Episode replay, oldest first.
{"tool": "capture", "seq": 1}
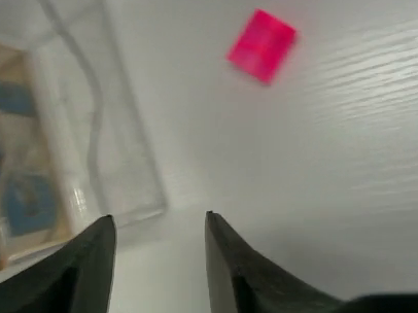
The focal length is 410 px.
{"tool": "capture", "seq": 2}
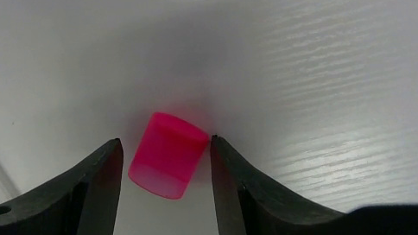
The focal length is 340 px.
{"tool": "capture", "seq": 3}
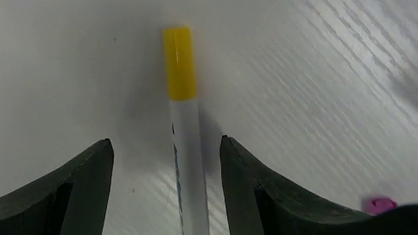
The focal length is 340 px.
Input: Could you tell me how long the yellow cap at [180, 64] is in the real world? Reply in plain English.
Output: around 0.031 m
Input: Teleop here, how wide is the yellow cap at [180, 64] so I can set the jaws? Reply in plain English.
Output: I'd say 0.012 m.
